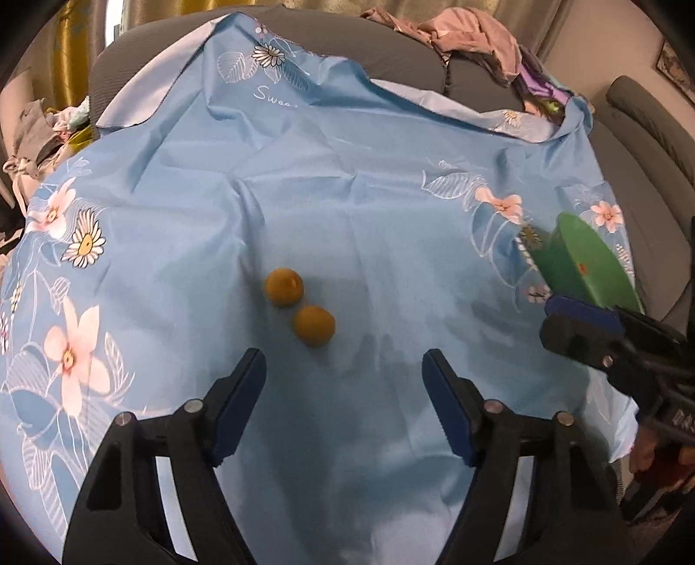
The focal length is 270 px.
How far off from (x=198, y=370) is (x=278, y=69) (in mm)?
468

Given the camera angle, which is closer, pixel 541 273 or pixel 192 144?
pixel 541 273

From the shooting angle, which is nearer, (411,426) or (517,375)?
(411,426)

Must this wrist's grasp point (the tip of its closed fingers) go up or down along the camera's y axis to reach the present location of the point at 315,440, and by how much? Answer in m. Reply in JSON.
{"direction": "down", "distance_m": 0.059}

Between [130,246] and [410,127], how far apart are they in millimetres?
469

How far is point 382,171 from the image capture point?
10.19 inches

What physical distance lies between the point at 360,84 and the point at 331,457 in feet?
1.764

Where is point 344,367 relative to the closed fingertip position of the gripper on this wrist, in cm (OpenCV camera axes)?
(-0.2, 2.1, 4.1)

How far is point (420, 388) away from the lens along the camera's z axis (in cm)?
17.4

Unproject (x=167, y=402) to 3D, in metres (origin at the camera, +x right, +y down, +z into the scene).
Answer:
(-0.113, 0.074, 0.126)

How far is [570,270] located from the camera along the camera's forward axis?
0.192 m

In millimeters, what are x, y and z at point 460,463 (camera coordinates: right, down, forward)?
(76, 122, 139)

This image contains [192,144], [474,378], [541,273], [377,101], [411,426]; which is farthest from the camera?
[377,101]

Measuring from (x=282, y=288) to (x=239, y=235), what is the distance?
0.049 metres

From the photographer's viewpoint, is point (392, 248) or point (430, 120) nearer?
point (392, 248)

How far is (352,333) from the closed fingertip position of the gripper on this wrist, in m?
0.058

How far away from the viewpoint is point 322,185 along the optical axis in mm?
235

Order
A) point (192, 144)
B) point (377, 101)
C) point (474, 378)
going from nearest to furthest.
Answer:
point (474, 378) < point (192, 144) < point (377, 101)

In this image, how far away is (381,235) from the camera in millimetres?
245

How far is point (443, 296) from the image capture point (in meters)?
0.224

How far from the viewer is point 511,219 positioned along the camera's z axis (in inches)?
10.53

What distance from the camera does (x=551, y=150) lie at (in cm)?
51.4

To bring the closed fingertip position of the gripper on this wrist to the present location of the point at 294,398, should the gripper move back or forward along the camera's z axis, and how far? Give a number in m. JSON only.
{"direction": "forward", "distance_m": 0.020}

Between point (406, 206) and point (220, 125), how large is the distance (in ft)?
0.905

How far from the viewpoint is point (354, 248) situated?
0.754 feet

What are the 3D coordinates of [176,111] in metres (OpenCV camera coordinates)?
(-0.260, -0.260, 0.275)

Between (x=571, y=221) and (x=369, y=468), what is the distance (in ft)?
1.224
